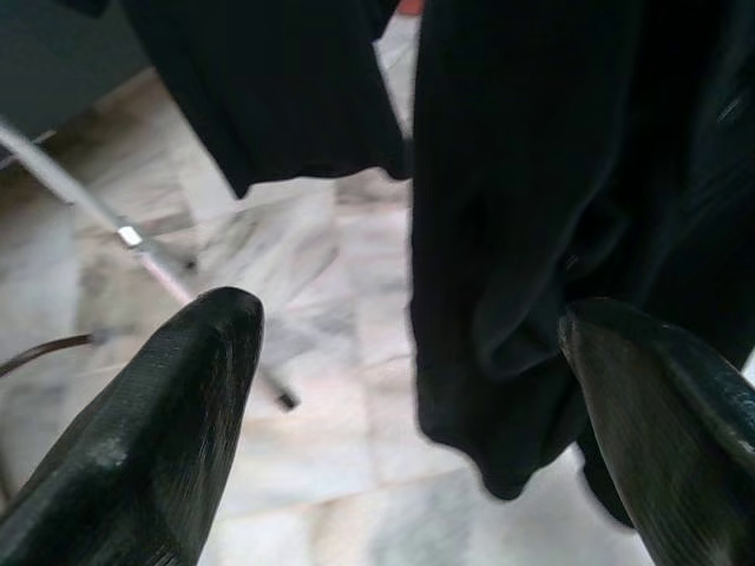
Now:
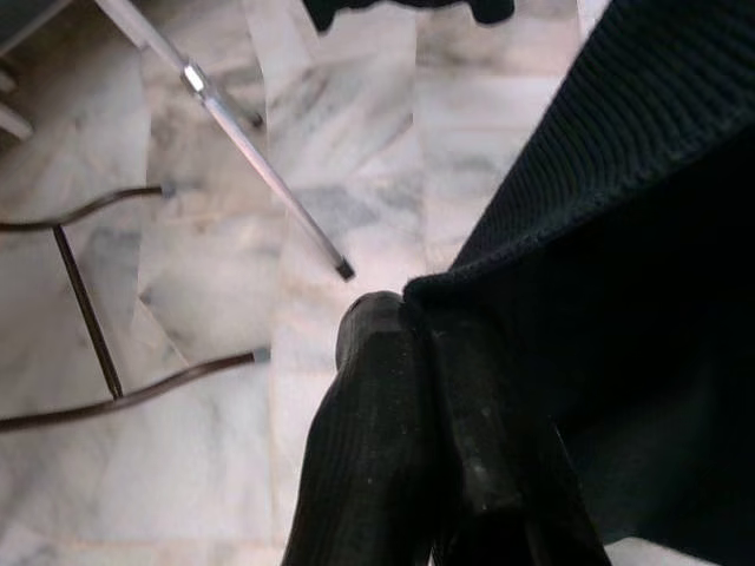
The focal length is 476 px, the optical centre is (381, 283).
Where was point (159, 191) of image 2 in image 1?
[88, 340]
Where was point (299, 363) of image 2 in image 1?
[245, 506]
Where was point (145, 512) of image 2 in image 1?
out of view
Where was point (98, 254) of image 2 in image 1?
[18, 413]
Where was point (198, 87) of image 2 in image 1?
[133, 243]
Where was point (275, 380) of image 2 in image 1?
[220, 532]
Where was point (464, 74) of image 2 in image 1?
[380, 208]
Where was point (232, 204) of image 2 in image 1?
hidden
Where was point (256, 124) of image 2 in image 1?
[189, 266]
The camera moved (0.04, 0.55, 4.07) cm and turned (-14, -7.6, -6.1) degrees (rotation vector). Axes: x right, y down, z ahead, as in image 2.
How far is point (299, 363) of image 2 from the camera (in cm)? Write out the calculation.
Match in image 1: (245, 506)
Lens distortion: small
Corrected for the turn = (245, 506) rotated by (14, 7.6, 6.1) degrees = (304, 362)
Parallax in x = 304 - 299 = 5 px, too small to triangulate
Depth ≈ 77.8 cm
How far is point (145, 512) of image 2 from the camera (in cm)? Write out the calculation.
Match in image 1: out of view, so can't triangulate
Depth ≈ 77.7 cm
